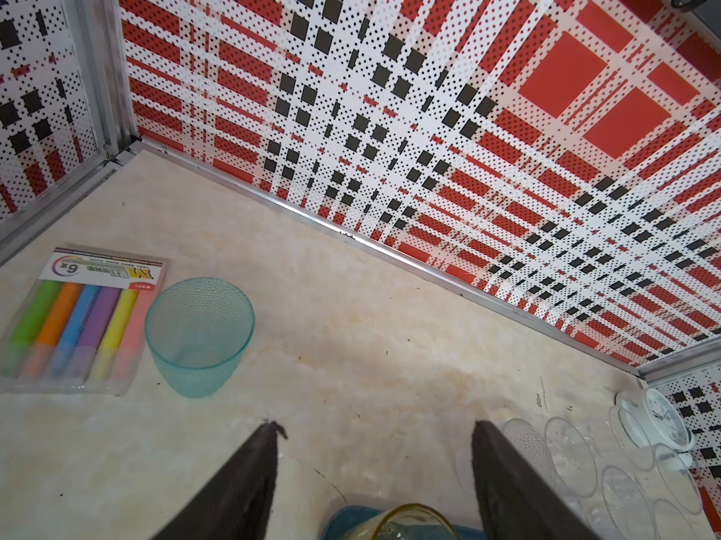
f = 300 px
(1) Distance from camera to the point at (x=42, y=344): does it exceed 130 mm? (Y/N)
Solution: Y
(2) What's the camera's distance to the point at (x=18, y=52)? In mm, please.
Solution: 329 mm
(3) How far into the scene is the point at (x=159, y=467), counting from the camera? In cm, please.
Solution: 28.9 cm
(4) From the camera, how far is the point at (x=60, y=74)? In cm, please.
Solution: 38.1 cm
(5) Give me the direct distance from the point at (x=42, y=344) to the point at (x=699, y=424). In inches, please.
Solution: 44.0 in
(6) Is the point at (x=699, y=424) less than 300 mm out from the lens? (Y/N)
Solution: N
